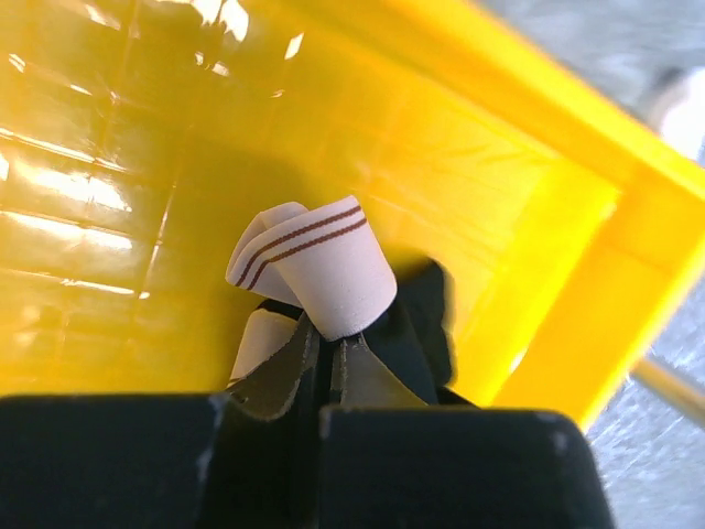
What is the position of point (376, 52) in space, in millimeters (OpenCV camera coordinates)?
(10, -89, 178)

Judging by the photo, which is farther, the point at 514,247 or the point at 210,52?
the point at 514,247

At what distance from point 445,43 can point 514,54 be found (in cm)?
2.3

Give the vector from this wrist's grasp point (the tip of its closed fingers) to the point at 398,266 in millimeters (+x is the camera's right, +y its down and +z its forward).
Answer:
(32, -18, 87)

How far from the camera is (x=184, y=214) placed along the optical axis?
183mm

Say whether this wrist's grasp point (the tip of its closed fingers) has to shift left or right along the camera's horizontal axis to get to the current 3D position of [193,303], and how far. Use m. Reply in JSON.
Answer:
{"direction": "left", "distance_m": 0.069}

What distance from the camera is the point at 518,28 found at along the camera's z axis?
7.97 inches

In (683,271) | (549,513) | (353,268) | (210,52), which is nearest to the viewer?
(549,513)

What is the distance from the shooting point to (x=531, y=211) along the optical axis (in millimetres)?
253

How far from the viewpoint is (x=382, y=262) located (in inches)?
4.93

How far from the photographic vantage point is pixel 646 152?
18.2 cm

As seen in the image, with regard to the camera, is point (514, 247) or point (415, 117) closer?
point (415, 117)

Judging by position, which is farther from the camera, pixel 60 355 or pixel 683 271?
pixel 683 271

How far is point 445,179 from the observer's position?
222 mm

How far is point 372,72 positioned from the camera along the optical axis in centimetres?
18.3

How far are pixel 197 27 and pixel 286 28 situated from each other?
0.107 feet

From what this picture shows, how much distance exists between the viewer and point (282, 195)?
19.4 cm

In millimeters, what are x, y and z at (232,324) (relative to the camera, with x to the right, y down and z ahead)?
(-59, 29, 216)

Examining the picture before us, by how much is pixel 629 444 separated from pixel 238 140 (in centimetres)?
52.1

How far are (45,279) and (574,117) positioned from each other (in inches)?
8.59

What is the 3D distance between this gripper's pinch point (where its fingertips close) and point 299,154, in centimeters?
7.9

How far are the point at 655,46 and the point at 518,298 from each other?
162 millimetres

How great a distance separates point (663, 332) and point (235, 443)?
456 millimetres

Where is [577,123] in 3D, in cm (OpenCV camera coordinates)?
(8.8, -5.6, 16.7)

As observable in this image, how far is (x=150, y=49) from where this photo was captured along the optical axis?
151mm

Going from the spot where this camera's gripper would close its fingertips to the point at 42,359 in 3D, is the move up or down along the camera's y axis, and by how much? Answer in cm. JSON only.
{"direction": "down", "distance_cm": 2.3}

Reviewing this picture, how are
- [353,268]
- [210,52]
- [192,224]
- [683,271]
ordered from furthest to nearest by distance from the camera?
[683,271], [192,224], [210,52], [353,268]
